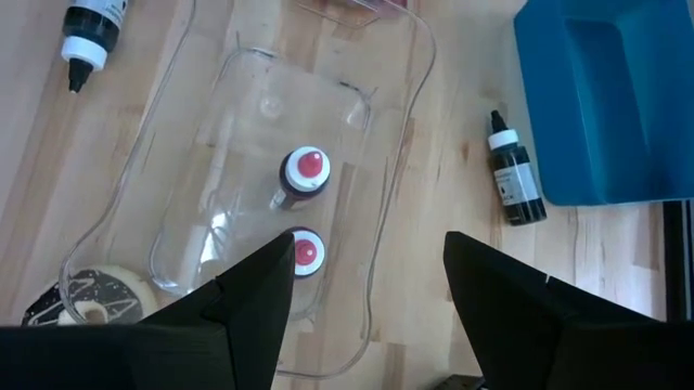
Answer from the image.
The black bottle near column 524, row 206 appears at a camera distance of 13.4 in.
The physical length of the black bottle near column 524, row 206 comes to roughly 4.7 in.
